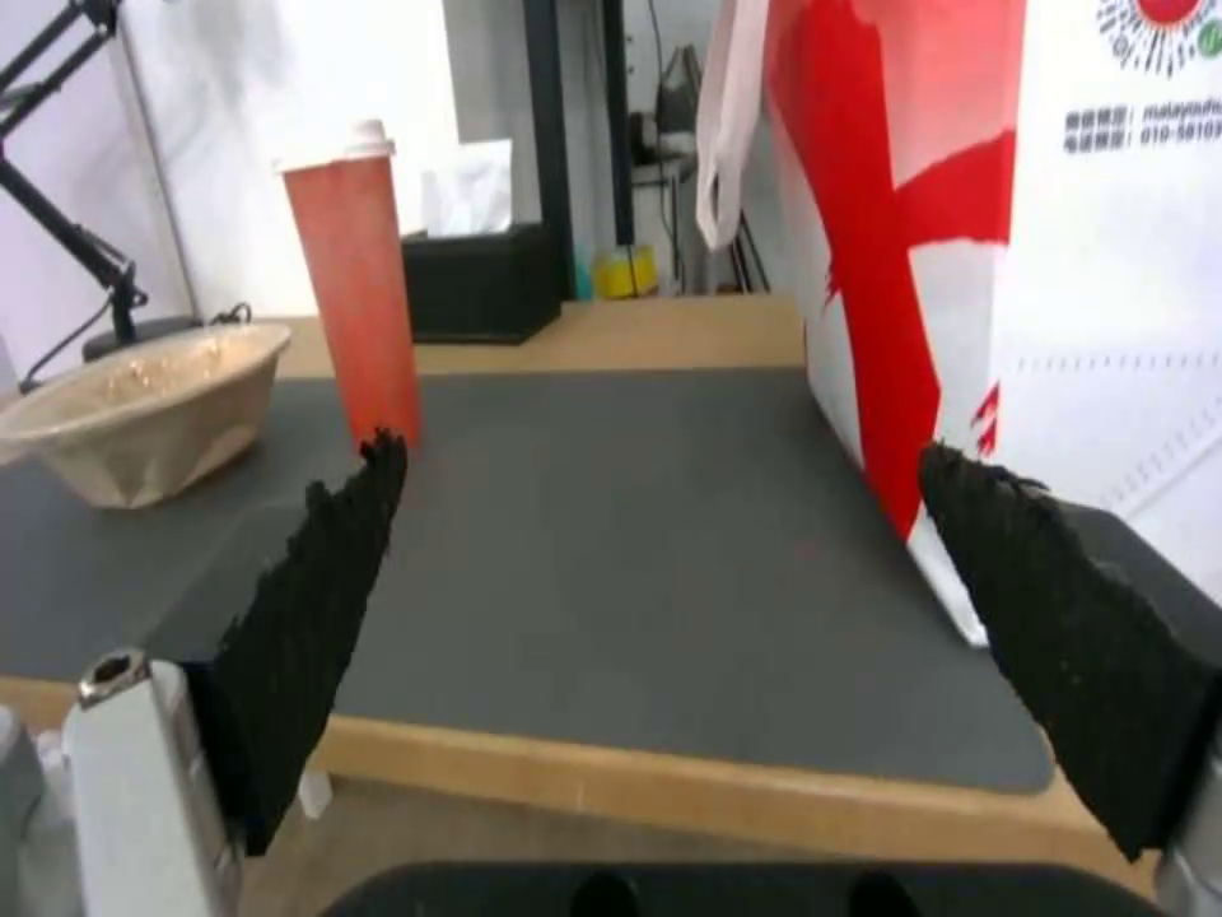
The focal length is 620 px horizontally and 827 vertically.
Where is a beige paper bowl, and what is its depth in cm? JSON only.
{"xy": [144, 406], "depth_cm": 42.2}
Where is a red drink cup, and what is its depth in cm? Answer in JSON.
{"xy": [353, 307], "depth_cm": 46.6}
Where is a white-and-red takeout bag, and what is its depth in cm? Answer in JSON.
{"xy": [1020, 254], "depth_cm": 23.0}
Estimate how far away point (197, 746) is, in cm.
6.9
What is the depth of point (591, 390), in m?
0.598
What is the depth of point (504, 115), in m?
1.008
